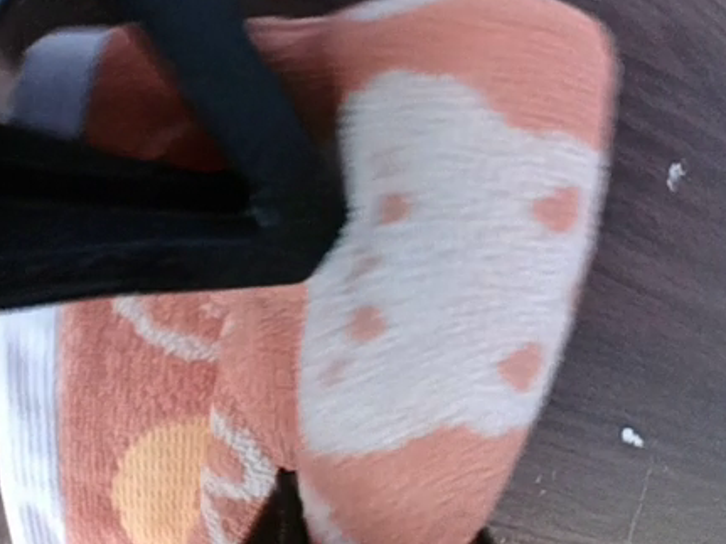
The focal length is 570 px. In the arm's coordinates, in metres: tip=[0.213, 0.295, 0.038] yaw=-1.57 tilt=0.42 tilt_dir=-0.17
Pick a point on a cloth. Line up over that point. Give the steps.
Cloth: at (391, 378)
Going straight down, the gripper lands at: (366, 496)
Offset right in the picture ≈ 0.002 m
Offset up in the picture ≈ 0.030 m
Picture right, in the arm's axes = (cos(yaw), sin(yaw)) = (cos(-1.57), sin(-1.57)) = (0.001, -1.000)
Picture up, in the arm's axes = (-sin(yaw), cos(yaw)) = (1.000, 0.001)
Move = offset right × picture right + offset up × picture up = 0.002 × (0.001, -1.000) + 0.030 × (1.000, 0.001) = (0.030, -0.002) m
New position = tip + move = (0.213, 0.295) + (0.030, -0.002) = (0.243, 0.293) m
Distance to move = √(0.030² + (-0.002)²) = 0.030 m
Lined up already (within 0.02 m)? 0.030 ≥ 0.02, so no
